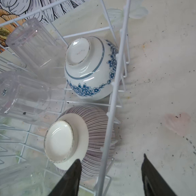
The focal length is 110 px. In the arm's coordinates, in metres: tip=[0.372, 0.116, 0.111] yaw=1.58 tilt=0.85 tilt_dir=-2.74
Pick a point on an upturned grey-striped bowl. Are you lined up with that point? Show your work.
Upturned grey-striped bowl: pixel (75, 139)
Spot straight below the gripper: (109, 165)
Offset right in the image ≈ -0.054 m
Offset up in the image ≈ 0.019 m
Image right, in the arm's axes = (cos(yaw), sin(yaw)) = (cos(1.58), sin(1.58)) = (-0.009, 1.000)
Image up, in the arm's axes = (-sin(yaw), cos(yaw)) = (-1.000, -0.009)
Move = offset right × image right + offset up × image up = -0.054 × (-0.009, 1.000) + 0.019 × (-1.000, -0.009) = (-0.019, -0.054) m
Goal = tip + move = (0.372, 0.116) + (-0.019, -0.054) = (0.353, 0.062) m
Distance to move = √((-0.019)² + (-0.054)²) = 0.057 m
Lined up (within 0.02 m)? 0.057 ≥ 0.02, so no
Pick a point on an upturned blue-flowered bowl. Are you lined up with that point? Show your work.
Upturned blue-flowered bowl: pixel (92, 68)
Spot straight below the gripper: (109, 165)
Offset right in the image ≈ -0.040 m
Offset up in the image ≈ 0.111 m
Image right, in the arm's axes = (cos(yaw), sin(yaw)) = (cos(1.58), sin(1.58)) = (-0.009, 1.000)
Image up, in the arm's axes = (-sin(yaw), cos(yaw)) = (-1.000, -0.009)
Move = offset right × image right + offset up × image up = -0.040 × (-0.009, 1.000) + 0.111 × (-1.000, -0.009) = (-0.111, -0.041) m
Goal = tip + move = (0.372, 0.116) + (-0.111, -0.041) = (0.261, 0.075) m
Distance to move = √((-0.111)² + (-0.041)²) = 0.118 m
Lined up (within 0.02 m)? 0.118 ≥ 0.02, so no
